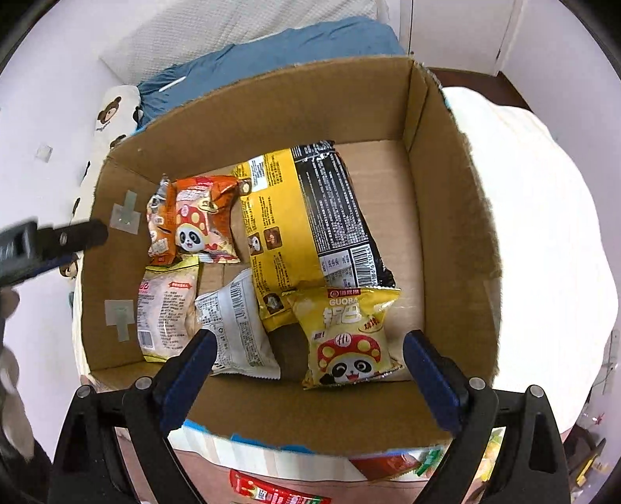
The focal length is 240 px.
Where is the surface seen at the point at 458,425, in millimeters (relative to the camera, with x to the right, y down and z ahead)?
(48, 55, 52)

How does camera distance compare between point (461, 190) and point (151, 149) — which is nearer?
point (461, 190)

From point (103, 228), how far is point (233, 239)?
0.136m

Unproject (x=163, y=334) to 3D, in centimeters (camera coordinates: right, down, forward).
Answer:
(-15.0, 8.2, 20.5)

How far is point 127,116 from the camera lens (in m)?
0.791

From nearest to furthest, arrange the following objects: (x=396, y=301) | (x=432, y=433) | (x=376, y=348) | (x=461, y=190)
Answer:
(x=432, y=433) < (x=461, y=190) < (x=376, y=348) < (x=396, y=301)

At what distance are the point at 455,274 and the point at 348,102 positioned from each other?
16.3 centimetres

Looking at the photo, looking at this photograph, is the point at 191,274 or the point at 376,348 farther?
the point at 191,274

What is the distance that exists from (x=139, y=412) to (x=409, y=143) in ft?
0.879

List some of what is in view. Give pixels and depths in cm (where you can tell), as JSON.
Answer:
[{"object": "large yellow-and-black bag", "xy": [303, 217], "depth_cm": 19.7}, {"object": "open cardboard box", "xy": [449, 217], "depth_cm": 15.1}, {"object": "white pack", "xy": [236, 324], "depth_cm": 20.4}, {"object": "yellow panda pack", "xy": [348, 339], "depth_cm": 17.2}, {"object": "red packet", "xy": [280, 497]}, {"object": "striped cream cloth", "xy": [547, 241]}]

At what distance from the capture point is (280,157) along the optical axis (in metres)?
0.209

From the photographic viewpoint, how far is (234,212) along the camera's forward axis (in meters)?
0.241

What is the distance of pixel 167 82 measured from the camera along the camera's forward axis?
36.53 inches

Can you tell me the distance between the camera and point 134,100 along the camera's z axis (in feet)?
2.712

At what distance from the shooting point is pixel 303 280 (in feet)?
0.627

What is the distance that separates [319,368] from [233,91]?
234 mm

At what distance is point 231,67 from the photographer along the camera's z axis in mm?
849

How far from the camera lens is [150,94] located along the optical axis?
925 mm
